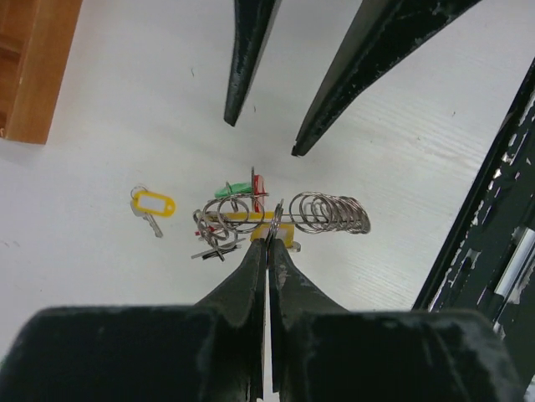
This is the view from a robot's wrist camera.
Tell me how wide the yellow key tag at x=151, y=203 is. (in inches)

0.9 in

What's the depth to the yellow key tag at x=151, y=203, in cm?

35.8 cm

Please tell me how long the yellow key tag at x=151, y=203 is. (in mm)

49 mm

